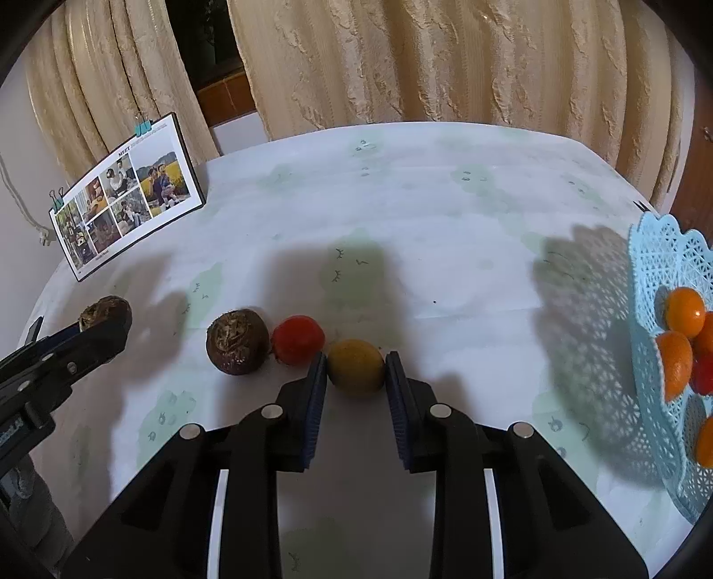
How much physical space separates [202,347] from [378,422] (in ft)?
0.397

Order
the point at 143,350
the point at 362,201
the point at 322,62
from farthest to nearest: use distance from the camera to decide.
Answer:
the point at 322,62 > the point at 362,201 > the point at 143,350

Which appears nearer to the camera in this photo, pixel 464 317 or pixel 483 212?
pixel 464 317

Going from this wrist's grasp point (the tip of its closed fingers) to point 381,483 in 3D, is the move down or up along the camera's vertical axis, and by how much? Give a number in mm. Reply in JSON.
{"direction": "down", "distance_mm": 44}

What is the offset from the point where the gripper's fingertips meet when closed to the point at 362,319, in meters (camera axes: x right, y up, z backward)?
(0.004, 0.022, -0.023)

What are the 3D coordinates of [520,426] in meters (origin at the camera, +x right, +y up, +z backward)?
(0.051, -0.041, -0.065)

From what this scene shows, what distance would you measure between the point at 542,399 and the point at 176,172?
417mm

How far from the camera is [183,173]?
278 millimetres

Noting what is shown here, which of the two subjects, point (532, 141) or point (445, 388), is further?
point (532, 141)

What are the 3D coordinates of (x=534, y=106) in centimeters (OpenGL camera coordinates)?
(44.1, 45.3, -44.1)

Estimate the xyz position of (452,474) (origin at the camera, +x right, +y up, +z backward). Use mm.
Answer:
(24, -44, -52)

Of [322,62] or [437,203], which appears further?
[322,62]

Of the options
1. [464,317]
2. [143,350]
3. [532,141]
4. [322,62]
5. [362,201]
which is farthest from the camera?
[322,62]

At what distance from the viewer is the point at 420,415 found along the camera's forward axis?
0.078 meters

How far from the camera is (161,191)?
279 mm

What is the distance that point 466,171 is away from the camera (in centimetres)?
23.9

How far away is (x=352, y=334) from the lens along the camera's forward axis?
0.147m

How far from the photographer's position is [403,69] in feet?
1.386

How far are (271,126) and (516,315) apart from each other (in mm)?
567

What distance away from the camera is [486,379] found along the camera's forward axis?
115 mm

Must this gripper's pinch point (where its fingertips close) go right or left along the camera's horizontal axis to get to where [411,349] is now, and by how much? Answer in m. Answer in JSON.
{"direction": "right", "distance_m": 0.028}

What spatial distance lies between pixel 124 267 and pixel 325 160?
0.971 ft

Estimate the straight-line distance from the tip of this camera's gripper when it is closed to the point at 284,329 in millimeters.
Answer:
40

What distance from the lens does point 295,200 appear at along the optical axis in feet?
0.834

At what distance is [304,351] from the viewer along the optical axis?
127mm

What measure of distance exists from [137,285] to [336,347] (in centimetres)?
24.8

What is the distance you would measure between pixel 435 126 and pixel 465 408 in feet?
1.106
